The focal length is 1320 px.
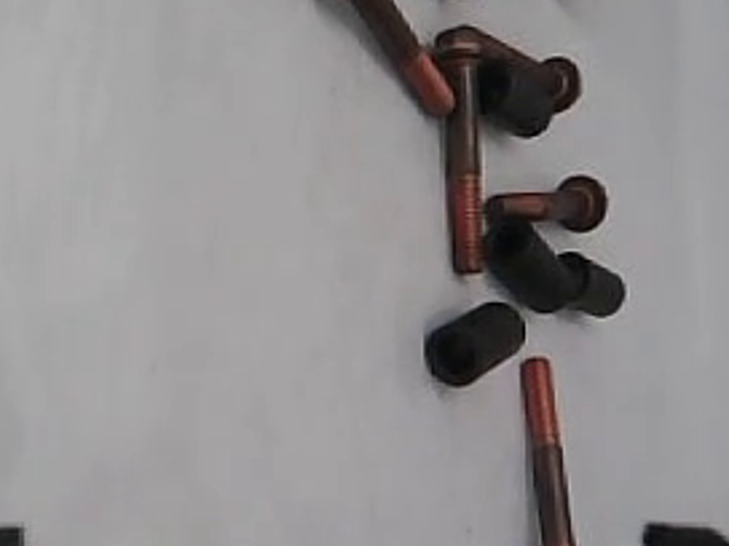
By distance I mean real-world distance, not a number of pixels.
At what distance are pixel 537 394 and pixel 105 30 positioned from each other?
201mm

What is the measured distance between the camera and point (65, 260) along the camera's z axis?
0.244 m

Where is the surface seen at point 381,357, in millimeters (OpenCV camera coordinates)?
(4, 22, 340)

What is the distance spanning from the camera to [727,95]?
71.1 centimetres

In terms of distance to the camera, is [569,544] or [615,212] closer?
[569,544]

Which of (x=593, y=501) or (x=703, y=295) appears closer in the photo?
(x=593, y=501)

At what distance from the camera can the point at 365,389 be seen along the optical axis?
33.1 centimetres

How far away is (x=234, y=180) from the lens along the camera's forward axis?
0.975ft

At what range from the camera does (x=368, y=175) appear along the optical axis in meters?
0.352

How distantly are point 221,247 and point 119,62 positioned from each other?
0.046 m

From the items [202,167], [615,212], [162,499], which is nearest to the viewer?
[162,499]

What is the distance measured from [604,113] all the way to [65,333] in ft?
1.104

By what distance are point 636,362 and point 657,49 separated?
0.174 metres

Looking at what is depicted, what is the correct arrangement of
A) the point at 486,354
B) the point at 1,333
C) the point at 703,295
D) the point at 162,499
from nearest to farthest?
1. the point at 1,333
2. the point at 162,499
3. the point at 486,354
4. the point at 703,295

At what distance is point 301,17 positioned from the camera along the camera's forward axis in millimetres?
336

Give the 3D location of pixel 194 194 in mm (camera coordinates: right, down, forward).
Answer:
(-37, -17, 282)

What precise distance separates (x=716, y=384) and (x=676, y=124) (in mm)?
120

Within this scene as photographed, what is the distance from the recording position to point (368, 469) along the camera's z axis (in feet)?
1.067

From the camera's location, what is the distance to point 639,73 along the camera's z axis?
0.581m

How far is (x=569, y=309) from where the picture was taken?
1.505 ft

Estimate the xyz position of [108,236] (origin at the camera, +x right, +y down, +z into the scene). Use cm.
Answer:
(-5.0, -0.7, 25.5)

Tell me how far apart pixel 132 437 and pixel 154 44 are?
85 millimetres

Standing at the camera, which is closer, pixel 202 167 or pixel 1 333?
pixel 1 333
